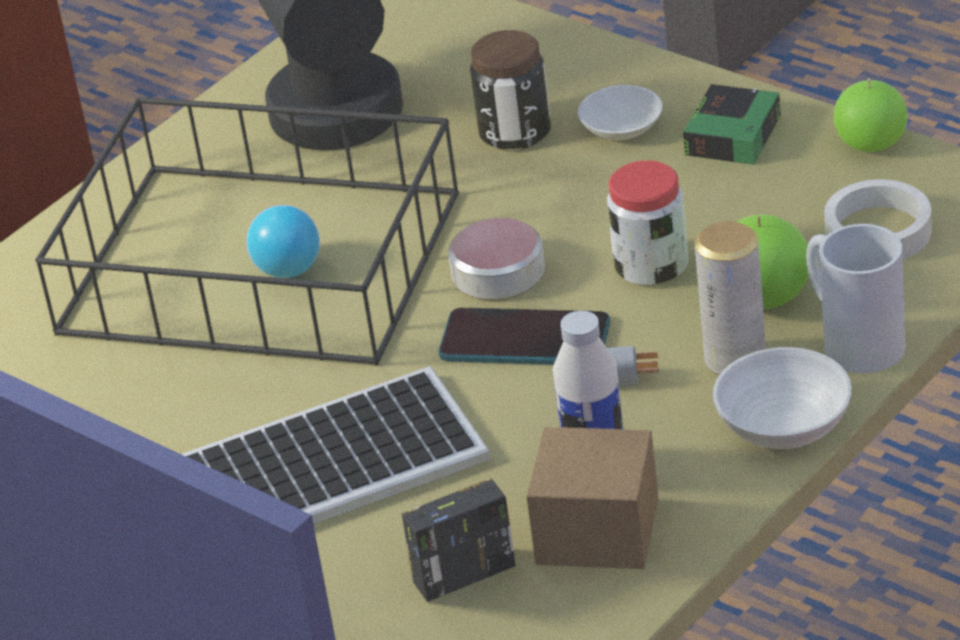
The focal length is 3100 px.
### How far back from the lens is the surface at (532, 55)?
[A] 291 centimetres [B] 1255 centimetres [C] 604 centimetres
[A] 291 centimetres

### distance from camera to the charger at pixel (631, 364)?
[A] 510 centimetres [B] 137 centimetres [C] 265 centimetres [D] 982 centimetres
[C] 265 centimetres

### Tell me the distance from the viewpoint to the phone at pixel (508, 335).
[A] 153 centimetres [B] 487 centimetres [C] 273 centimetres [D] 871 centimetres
[C] 273 centimetres

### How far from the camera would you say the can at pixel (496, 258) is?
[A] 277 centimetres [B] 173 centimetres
[A] 277 centimetres

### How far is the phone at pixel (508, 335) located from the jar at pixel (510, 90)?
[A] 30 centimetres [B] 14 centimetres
[A] 30 centimetres

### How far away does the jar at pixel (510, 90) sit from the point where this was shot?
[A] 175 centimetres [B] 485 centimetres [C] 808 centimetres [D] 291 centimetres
[D] 291 centimetres

